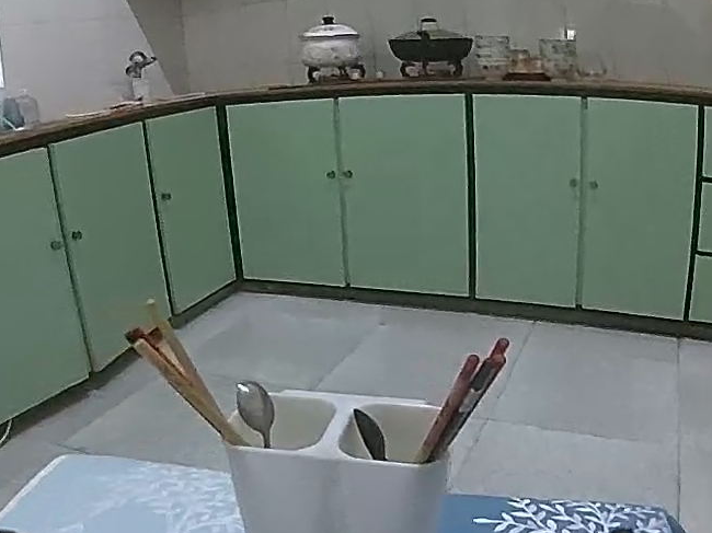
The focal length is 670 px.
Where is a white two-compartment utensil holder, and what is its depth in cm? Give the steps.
Location: (316, 498)
Edges: (234, 480), (441, 501)
Apparent span = √((441 − 234)² + (501 − 480)²) = 208 px
Real span ≈ 14.0 cm
Depth = focal length × real span ÷ apparent span = 670 × 14.0 ÷ 208 = 45.1 cm
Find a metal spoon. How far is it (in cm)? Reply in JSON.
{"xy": [255, 404], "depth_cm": 48.0}
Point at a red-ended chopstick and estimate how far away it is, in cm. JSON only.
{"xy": [462, 384], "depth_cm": 34.1}
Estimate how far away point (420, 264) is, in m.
2.307
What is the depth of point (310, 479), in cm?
43.5
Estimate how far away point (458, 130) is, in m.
2.046
